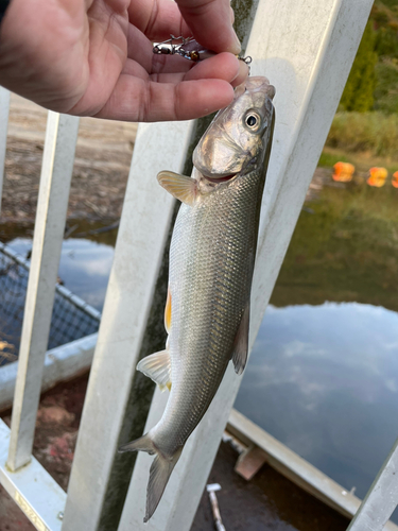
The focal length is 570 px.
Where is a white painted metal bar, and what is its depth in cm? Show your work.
Location: (42, 280)
Edges: (17, 468), (62, 115)
Span in the image = √((62 − 17)² + (468 − 115)²) = 356 px
True span ≈ 45.0 cm
Distance = focal length × true span / span in the image = 570 × 45.0 / 356 = 72.1 cm
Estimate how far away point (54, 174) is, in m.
0.67
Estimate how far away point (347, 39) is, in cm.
48.9
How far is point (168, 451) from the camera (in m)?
0.50
